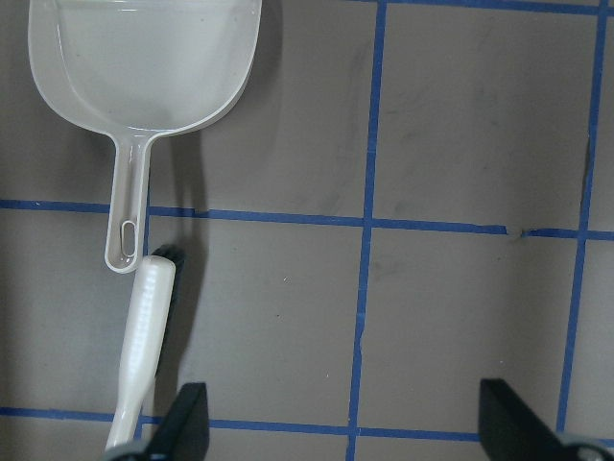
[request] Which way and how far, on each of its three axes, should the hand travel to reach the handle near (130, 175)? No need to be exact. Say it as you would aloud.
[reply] Left by eighteen centimetres, up by eight centimetres, forward by twenty-six centimetres.
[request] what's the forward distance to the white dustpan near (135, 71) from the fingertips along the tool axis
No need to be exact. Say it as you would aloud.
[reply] Thirty-three centimetres.
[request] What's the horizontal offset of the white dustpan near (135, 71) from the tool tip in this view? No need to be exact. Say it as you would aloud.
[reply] Left by twenty centimetres.
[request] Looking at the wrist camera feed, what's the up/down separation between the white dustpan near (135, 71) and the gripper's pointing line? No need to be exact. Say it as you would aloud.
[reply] Up by nineteen centimetres.
